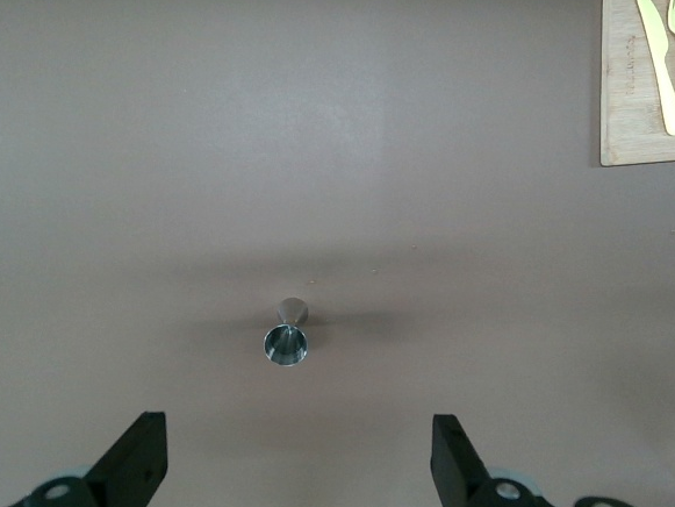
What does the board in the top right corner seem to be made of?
Light-coloured wood
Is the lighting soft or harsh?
Soft and fairly dim
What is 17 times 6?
17 times 6 is 102.
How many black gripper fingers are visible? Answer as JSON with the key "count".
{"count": 2}
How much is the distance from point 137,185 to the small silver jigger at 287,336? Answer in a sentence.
They're about 26.9 cm apart.
